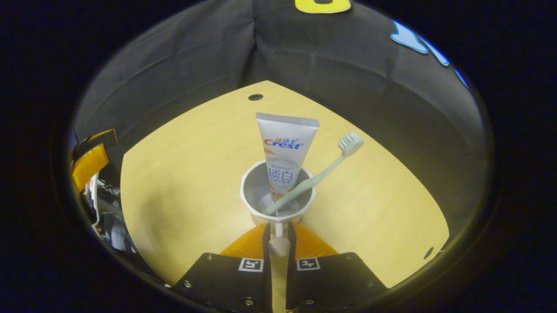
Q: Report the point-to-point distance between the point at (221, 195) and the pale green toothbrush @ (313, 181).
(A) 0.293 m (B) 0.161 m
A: (B)
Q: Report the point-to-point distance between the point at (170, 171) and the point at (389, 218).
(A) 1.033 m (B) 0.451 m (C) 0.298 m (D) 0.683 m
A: (B)
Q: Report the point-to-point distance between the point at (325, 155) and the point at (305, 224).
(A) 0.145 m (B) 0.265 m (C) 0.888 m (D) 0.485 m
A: (A)
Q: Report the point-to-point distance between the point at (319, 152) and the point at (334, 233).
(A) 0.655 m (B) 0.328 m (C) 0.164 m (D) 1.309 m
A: (C)
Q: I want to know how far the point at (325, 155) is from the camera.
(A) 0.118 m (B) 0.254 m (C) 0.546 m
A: (B)
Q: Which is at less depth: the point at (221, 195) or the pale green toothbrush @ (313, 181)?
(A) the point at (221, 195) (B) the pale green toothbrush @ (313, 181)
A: (B)
